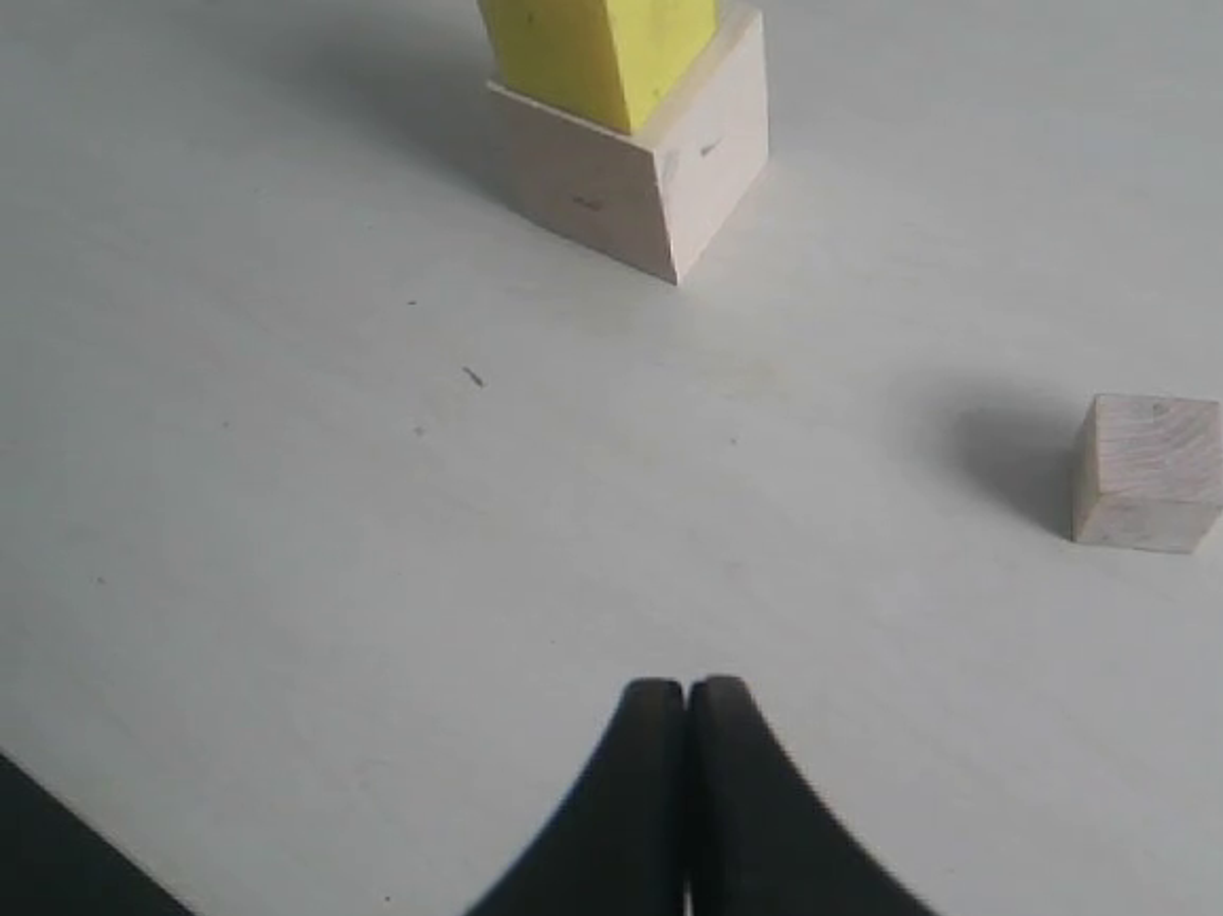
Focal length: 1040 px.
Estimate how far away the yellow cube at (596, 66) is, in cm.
38.9
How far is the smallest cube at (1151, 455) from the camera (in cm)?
36.1
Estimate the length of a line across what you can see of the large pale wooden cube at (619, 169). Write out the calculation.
True span ≈ 11.4 cm
Endpoints: (519, 202), (767, 123)
Apparent span = √((767 − 519)² + (202 − 123)²) = 260 px
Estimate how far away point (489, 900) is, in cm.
7.5
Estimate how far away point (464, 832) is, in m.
0.355
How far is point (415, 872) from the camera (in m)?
0.352
